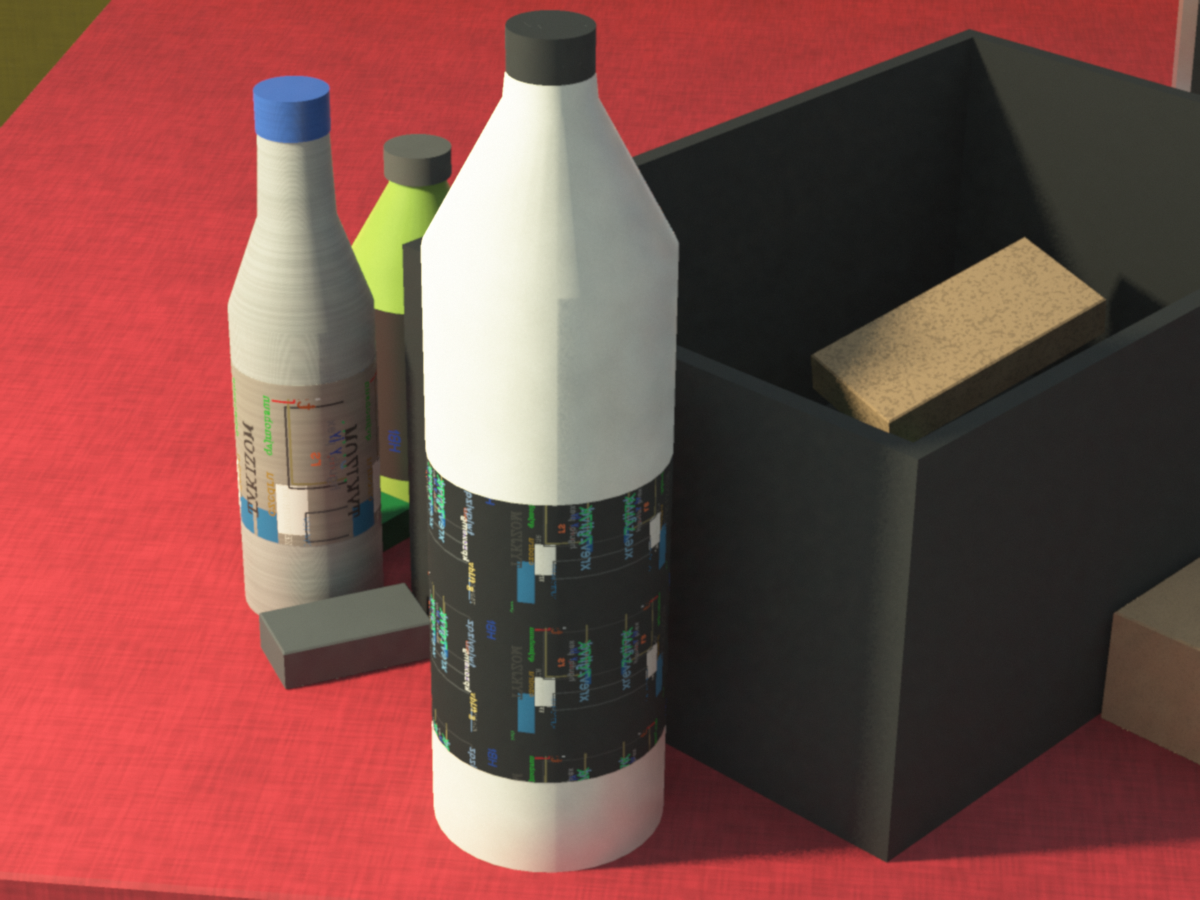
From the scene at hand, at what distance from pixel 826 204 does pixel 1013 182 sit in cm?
11.4

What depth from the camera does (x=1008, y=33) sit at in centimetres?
180.9

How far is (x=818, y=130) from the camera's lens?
1.213 m

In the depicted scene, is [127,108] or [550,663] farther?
[127,108]

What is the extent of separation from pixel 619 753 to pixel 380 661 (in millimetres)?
166

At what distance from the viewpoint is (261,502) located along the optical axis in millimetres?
1089

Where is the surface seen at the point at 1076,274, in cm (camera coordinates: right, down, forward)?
(23.5, -8.6, 128.5)

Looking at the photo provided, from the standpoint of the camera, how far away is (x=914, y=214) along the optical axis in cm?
129.5

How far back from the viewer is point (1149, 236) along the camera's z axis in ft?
4.092

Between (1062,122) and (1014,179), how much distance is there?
4.4 centimetres

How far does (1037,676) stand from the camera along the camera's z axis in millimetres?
1008

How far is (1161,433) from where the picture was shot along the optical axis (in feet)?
3.333

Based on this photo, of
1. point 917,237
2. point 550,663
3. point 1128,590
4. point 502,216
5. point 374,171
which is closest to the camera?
point 502,216

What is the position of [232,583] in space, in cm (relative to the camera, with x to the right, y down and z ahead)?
(-16.1, 5.8, 114.2)

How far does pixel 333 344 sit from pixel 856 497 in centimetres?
24.8

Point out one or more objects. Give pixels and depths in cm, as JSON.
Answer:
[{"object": "box", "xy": [959, 343], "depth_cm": 118.5}]

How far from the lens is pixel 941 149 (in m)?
1.293

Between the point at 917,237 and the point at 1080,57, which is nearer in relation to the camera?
the point at 917,237
